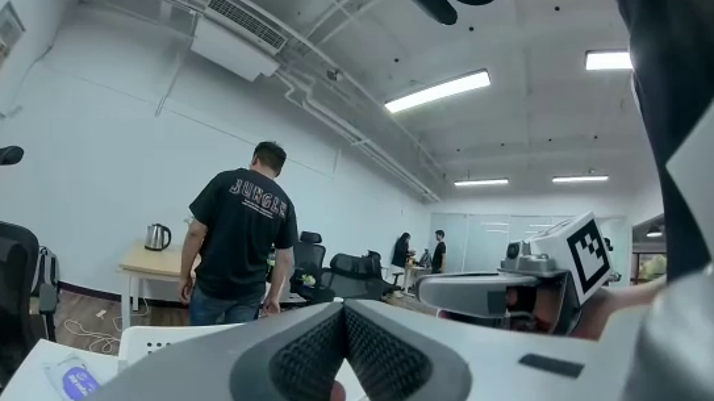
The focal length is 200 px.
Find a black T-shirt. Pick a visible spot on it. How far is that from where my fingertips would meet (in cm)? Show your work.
Where the fingertips would meet: at (355, 294), depth ≈ 11.0 cm
Black T-shirt: at (238, 239), depth ≈ 86.8 cm
Forward = object depth − fingertip depth = 86.8 − 11.0 = 75.8 cm
Right of the fingertips ≈ -49.5 cm
Down from the fingertips ≈ 11.9 cm
Total distance = √(forward² + right² + down²) = √(75.8² + (-49.5)² + 11.9²) = 91.3 cm
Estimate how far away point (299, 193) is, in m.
2.940
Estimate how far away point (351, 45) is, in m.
2.303
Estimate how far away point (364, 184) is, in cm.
397.2
